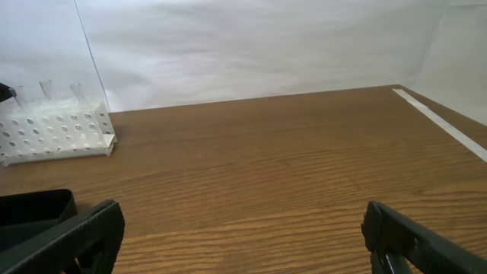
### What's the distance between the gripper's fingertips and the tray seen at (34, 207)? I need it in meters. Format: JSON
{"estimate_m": 0.340}

